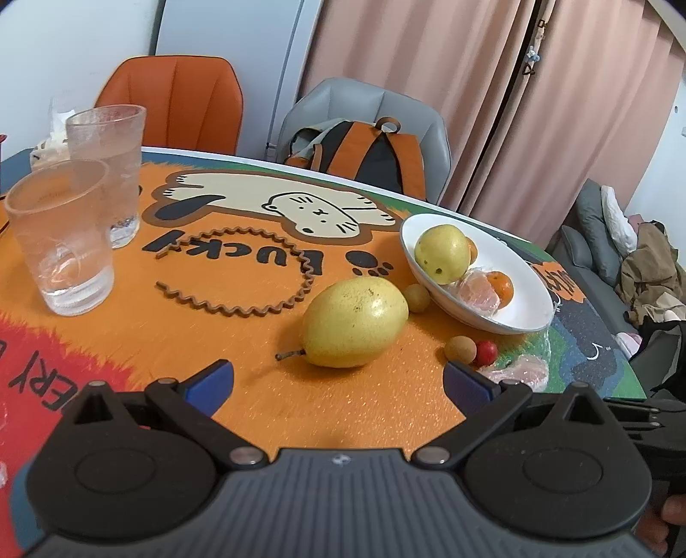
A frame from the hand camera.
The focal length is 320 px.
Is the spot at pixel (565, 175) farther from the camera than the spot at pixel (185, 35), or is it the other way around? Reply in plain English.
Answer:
Comparing how far the spot at pixel (565, 175) and the spot at pixel (185, 35) are from the camera, the farther is the spot at pixel (565, 175).
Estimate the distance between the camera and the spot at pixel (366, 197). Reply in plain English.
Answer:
From where the picture was taken, the spot at pixel (366, 197) is about 48.8cm away.
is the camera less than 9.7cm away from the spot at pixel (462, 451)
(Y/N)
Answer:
Y
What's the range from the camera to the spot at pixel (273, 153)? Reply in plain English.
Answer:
The photo places the spot at pixel (273, 153) at a depth of 103.1cm.
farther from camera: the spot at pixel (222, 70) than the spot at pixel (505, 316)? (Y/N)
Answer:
Y
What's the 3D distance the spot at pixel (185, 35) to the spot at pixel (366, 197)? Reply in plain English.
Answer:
The vector from the spot at pixel (185, 35) to the spot at pixel (366, 197) has a length of 90.9cm.
